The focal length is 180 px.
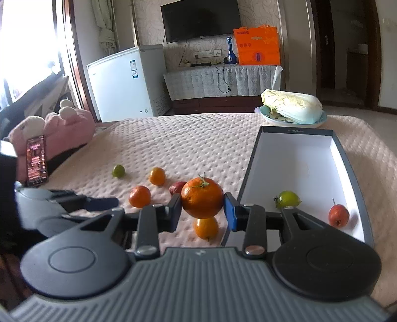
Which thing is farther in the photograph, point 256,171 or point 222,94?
point 222,94

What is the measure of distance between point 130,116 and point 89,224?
7.033 feet

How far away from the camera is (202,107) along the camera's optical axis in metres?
1.97

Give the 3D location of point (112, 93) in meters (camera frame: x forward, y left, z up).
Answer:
(1.908, 1.040, 0.686)

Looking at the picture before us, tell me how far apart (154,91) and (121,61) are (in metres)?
0.51

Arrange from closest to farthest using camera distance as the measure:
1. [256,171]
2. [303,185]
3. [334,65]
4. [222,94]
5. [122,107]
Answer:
1. [303,185]
2. [256,171]
3. [222,94]
4. [122,107]
5. [334,65]

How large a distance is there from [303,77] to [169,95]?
1660mm

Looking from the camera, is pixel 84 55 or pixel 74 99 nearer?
pixel 84 55

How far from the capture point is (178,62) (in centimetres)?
217.0

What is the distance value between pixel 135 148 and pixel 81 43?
233.8 cm

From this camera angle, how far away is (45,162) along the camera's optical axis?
0.41 m

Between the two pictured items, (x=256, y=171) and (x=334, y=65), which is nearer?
(x=256, y=171)

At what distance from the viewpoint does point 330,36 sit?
2.16m

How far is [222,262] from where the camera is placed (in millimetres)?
50

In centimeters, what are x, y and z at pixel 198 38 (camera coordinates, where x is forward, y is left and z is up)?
(193.5, 3.2, 137.9)

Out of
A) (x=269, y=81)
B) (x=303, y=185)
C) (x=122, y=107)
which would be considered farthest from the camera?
(x=122, y=107)

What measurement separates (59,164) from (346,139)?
2.726 feet

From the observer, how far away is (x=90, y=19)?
67.18 inches

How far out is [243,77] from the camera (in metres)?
1.67

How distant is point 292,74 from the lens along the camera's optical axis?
5.940 ft

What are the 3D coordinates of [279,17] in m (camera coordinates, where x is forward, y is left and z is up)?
(1.531, -0.883, 1.530)

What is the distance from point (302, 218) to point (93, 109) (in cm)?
265.3

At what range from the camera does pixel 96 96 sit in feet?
6.46
